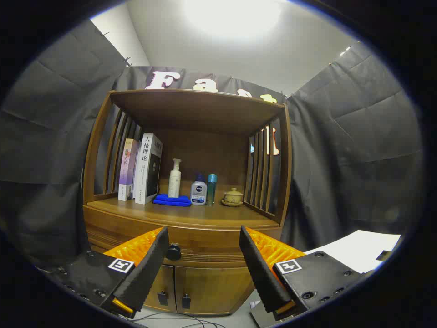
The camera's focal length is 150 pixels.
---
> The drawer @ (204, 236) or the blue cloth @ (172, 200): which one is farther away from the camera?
the blue cloth
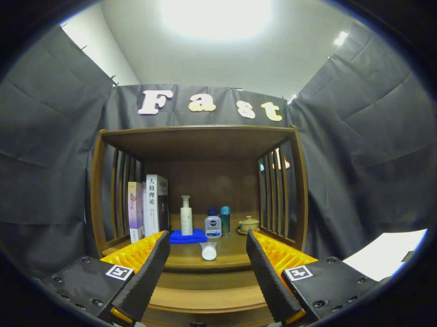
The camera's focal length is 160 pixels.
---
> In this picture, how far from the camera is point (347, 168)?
approximately 0.851 metres
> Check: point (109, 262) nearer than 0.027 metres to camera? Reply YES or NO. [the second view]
NO
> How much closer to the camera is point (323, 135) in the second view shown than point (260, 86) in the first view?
0.443 metres
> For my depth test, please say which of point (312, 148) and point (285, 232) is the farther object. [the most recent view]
point (312, 148)
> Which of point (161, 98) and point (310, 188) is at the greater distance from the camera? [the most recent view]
point (161, 98)
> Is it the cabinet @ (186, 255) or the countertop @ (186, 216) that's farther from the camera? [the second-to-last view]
the countertop
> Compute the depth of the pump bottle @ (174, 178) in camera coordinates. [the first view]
approximately 0.557 metres
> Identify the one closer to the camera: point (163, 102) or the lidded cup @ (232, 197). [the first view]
point (163, 102)
